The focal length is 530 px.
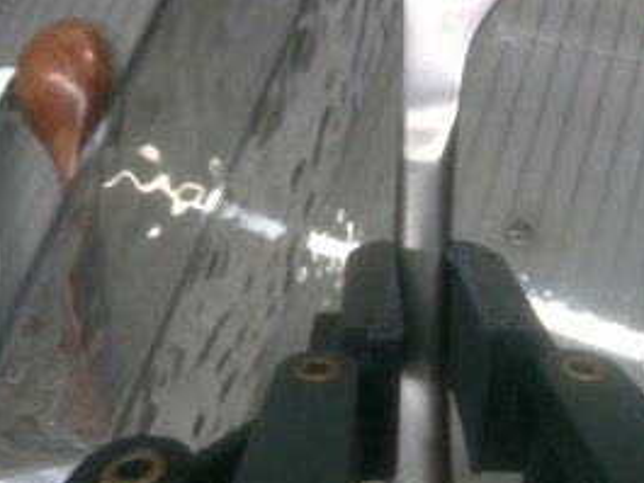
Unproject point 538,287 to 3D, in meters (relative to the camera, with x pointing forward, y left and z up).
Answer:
(0.182, -0.077, -0.017)

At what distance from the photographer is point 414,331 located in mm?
89

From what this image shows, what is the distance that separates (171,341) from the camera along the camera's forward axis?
20.6 centimetres

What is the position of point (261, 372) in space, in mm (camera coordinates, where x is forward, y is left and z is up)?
(198, 22, -49)

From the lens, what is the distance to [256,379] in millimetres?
198

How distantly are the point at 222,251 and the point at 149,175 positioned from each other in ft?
0.173

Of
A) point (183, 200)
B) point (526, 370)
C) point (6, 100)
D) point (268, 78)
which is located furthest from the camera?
point (6, 100)

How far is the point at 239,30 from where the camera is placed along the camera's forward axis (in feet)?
0.621

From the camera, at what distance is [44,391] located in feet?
0.508

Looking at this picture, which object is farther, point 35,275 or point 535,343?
point 35,275

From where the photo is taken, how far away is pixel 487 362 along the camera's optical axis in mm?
66

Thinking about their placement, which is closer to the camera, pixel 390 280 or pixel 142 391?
pixel 390 280

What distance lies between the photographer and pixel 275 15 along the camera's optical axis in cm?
20.8

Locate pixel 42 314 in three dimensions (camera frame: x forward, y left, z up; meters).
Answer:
(0.145, 0.072, -0.019)

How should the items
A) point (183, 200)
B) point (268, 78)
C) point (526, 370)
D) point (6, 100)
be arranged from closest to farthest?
point (526, 370) < point (183, 200) < point (268, 78) < point (6, 100)

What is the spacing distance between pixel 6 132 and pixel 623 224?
0.254 meters

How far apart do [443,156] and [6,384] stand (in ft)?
0.406

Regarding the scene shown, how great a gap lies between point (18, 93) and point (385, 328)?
0.759ft

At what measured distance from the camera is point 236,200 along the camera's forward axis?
217 mm

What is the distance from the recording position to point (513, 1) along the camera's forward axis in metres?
0.213

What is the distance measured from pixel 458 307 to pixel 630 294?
0.127m

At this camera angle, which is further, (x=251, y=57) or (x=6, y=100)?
(x=6, y=100)

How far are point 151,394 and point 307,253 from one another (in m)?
0.078
